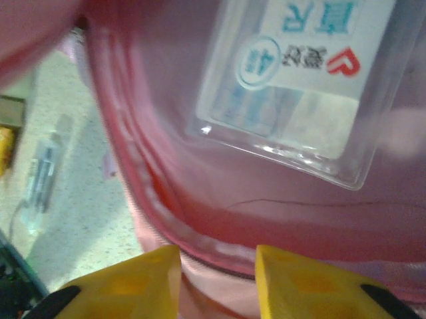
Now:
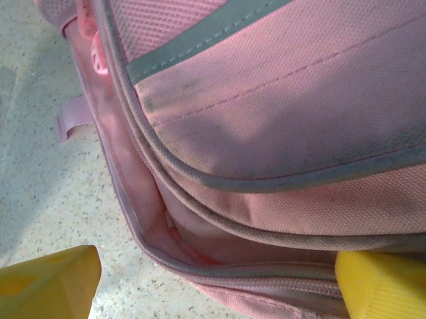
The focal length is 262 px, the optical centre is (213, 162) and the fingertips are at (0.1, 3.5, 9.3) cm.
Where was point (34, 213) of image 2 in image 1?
[87, 242]
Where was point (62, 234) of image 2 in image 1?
[109, 262]
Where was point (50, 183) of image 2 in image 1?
[100, 215]
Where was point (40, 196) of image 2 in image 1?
[91, 227]
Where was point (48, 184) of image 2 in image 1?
[98, 216]
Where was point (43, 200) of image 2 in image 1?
[94, 231]
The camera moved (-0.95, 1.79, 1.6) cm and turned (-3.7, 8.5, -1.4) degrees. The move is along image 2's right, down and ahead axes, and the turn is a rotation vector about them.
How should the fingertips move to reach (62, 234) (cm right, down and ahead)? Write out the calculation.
Same point in image 1: (109, 262)
Lens distortion: small, but the parallax is too slight for a reliable depth
Depth by eye ≈ 24.9 cm
Right of the camera ≈ -14.6 cm
Down from the camera ≈ 7.0 cm
Offset = (right, down, depth) − fingertips = (-14.6, 7.0, 24.9) − (0.1, 3.5, 9.3) = (-14.7, 3.5, 15.6) cm
Between the fingers? no
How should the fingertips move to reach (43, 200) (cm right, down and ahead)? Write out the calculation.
Same point in image 1: (94, 231)
Lens distortion: small
Corrected for the turn = (94, 231) rotated by (3.7, -8.5, 1.4) degrees = (44, 215)
Shift in y = 215 − 200 = 15 px
Pixels from centre = 215 − 162 = 53 px
Depth = (focal length × move down − pixels from centre × move ahead) / shift = (262 × 1.79 − 53 × 1.6) / 15 = (468.98 − 84.8) / 15 = 384.18 / 15 = 25.6 cm
Right of the camera ≈ -16.9 cm
Down from the camera ≈ 3.8 cm
Offset = (right, down, depth) − fingertips = (-16.9, 3.8, 25.6) − (0.1, 3.5, 9.3) = (-17.0, 0.3, 16.3) cm
Between the fingers? no
